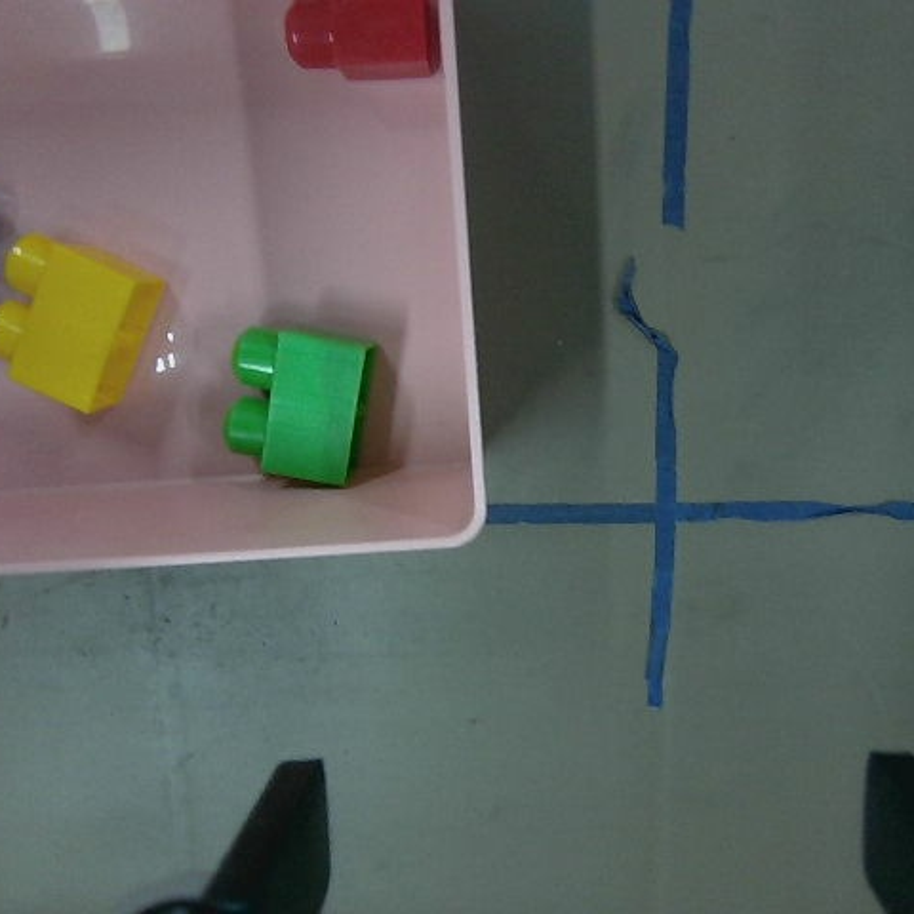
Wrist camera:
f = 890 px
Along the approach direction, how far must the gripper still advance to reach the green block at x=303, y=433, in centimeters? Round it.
23 cm

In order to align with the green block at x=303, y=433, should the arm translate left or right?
left

